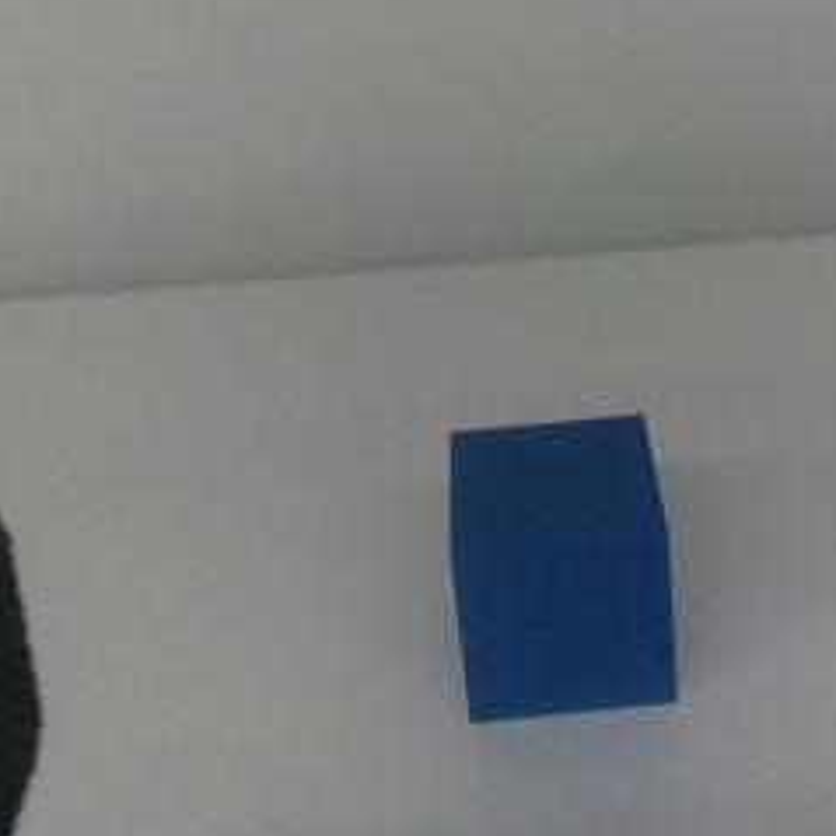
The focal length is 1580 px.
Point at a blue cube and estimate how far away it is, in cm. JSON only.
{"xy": [561, 561], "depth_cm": 35.4}
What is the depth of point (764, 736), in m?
0.367
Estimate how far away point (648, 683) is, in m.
0.373
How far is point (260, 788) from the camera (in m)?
0.361
